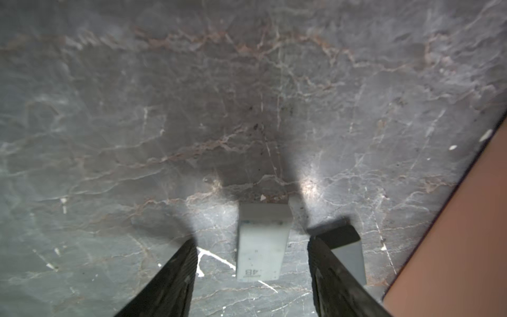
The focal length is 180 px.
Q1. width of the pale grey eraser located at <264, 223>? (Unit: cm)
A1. 2.4 centimetres

